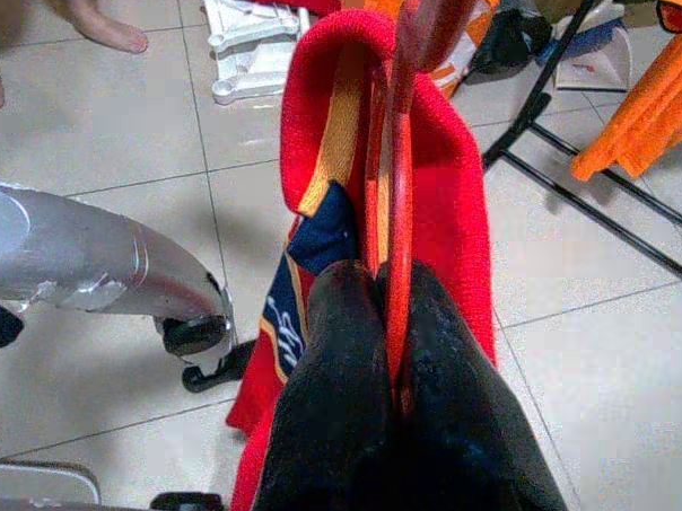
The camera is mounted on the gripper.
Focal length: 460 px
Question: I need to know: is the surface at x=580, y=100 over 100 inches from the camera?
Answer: No.

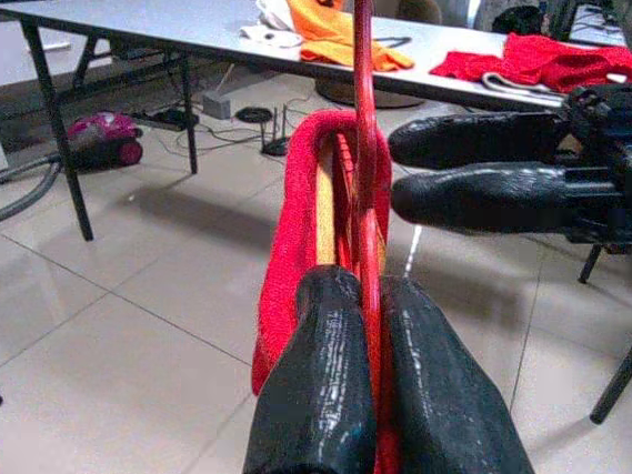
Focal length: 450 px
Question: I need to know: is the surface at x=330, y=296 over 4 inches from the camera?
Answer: No.

